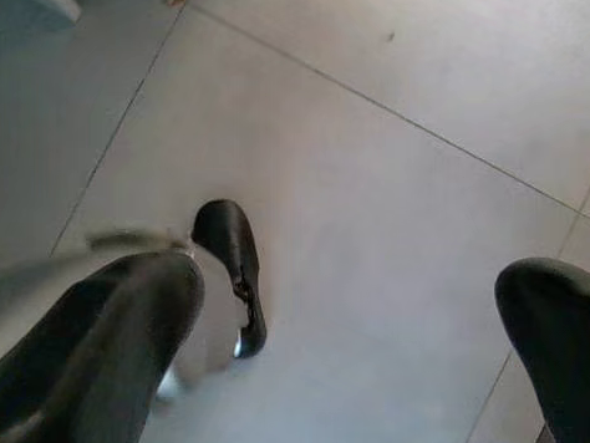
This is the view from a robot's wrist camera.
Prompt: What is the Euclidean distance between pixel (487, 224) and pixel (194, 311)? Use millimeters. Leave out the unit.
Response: 616

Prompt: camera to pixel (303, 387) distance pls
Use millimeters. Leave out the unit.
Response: 665

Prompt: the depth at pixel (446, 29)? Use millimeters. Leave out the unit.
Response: 642

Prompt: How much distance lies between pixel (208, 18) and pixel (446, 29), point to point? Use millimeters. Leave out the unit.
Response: 306

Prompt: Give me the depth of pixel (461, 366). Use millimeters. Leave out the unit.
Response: 671

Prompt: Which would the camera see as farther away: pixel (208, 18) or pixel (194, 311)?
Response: pixel (208, 18)

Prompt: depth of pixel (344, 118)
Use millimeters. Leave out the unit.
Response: 642

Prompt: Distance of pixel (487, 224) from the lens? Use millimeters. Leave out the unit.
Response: 660

